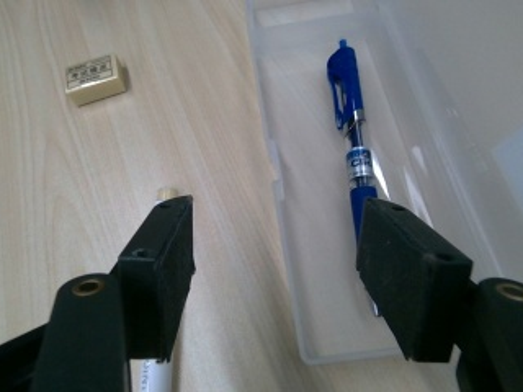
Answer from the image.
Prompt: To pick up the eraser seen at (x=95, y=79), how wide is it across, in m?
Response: 0.024 m

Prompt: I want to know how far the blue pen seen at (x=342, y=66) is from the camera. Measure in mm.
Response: 189 mm

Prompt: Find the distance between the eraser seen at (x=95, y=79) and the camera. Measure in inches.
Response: 8.0 in

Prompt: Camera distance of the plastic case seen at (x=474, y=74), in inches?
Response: 7.5 in

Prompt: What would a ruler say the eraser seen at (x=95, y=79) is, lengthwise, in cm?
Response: 3.4 cm

